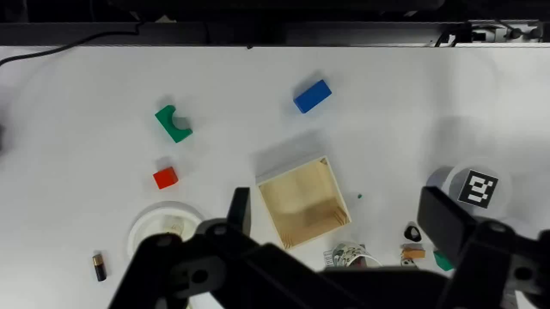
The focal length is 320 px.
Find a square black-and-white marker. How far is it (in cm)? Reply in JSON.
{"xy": [480, 183], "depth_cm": 54.0}
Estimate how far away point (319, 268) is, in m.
0.63
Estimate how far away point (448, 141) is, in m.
0.61
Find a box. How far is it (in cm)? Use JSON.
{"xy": [300, 194], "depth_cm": 60.5}
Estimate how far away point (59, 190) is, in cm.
57.6
